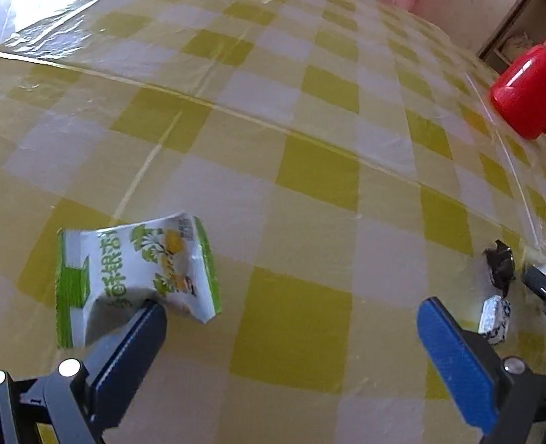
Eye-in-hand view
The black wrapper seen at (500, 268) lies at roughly 8 inches from the camera.
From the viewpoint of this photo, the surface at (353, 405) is 5 inches away.
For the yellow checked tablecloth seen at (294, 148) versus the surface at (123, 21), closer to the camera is the yellow checked tablecloth seen at (294, 148).
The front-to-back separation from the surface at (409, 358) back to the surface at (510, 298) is 2 inches.
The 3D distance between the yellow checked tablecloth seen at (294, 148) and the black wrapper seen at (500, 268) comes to 8 inches.
